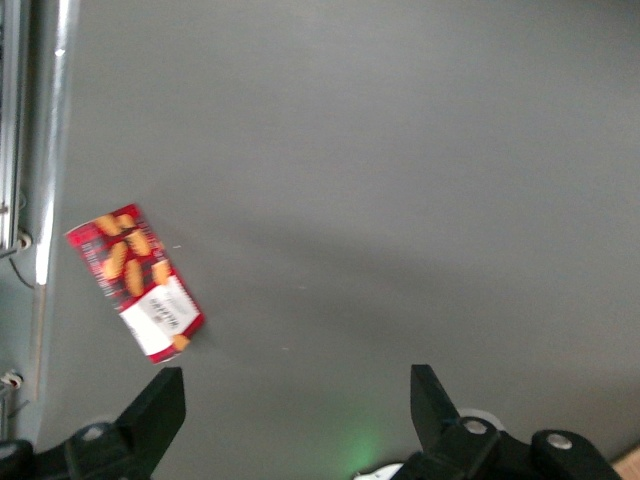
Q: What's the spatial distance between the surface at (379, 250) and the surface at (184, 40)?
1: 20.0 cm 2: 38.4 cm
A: 2
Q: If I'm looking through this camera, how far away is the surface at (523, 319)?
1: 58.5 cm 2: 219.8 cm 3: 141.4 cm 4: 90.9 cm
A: 1
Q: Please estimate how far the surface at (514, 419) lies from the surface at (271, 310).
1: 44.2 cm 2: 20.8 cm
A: 1
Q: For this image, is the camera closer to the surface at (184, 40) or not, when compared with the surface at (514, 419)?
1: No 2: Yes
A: 2
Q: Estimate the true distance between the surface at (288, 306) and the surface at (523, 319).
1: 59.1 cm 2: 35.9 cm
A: 2
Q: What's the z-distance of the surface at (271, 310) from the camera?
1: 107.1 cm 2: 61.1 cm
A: 2
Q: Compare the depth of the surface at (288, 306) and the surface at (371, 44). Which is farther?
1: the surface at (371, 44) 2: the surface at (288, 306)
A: 2
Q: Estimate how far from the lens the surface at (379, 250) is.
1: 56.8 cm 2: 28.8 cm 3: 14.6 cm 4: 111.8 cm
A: 1
